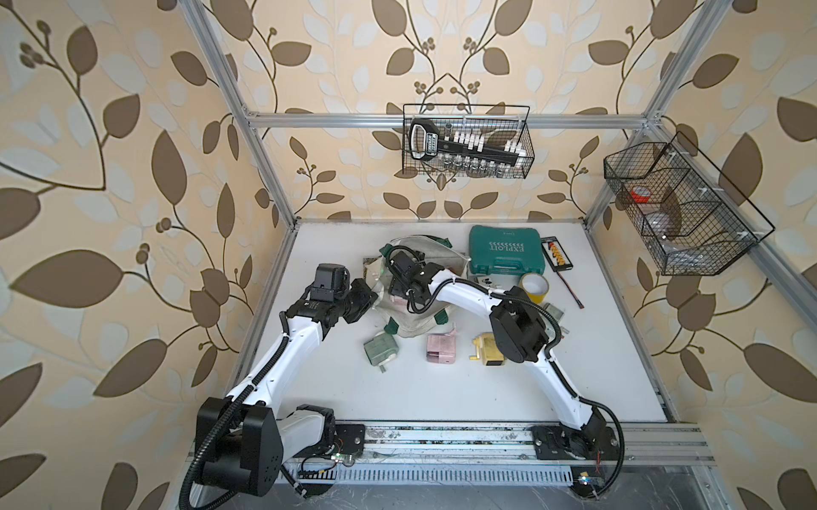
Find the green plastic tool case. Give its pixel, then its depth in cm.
(497, 250), 106.7 cm
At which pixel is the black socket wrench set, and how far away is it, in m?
(452, 150), 0.869 m
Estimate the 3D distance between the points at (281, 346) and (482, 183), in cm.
86.6
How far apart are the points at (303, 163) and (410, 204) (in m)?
0.40
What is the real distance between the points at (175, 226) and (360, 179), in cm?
56.7
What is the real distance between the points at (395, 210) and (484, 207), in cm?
34.5
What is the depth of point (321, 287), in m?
0.64
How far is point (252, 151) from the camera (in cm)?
99.3
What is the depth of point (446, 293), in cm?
68.3
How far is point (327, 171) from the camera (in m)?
1.08
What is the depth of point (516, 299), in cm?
60.3
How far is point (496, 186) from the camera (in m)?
1.13
